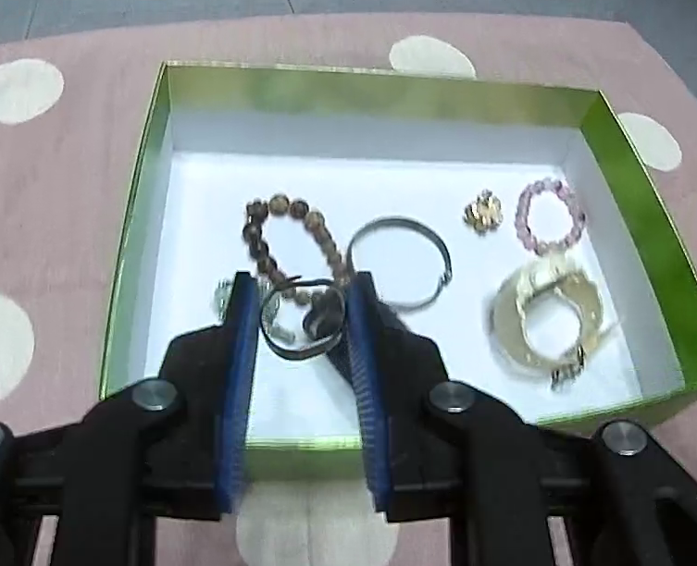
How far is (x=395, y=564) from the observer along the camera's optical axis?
0.241 metres

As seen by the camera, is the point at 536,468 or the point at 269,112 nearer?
the point at 536,468

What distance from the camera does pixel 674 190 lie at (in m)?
0.400

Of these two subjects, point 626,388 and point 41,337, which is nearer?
point 41,337

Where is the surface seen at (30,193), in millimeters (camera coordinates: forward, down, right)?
(307, -47, -194)

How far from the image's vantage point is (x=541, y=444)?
0.266 ft

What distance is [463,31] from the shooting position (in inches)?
18.11

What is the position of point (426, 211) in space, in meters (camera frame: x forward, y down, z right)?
(0.349, -0.043, 0.048)

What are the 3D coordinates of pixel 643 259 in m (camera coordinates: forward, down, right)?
(0.300, -0.005, 0.171)

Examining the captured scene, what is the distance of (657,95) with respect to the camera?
467mm

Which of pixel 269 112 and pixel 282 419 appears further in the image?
pixel 269 112

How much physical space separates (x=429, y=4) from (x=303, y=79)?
1.175 meters

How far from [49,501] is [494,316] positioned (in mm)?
260

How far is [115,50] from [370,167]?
0.219m

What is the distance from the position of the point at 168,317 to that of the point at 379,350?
0.683 ft

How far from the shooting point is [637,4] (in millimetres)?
1530

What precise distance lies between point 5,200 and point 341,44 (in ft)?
0.926

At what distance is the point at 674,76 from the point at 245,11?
976 millimetres

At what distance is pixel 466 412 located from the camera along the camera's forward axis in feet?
0.276

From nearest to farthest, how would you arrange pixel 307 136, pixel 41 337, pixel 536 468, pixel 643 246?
pixel 536 468, pixel 41 337, pixel 643 246, pixel 307 136

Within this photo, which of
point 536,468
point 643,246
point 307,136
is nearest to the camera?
point 536,468

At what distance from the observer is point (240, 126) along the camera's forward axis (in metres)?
0.324

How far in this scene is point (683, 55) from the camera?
4.623 ft
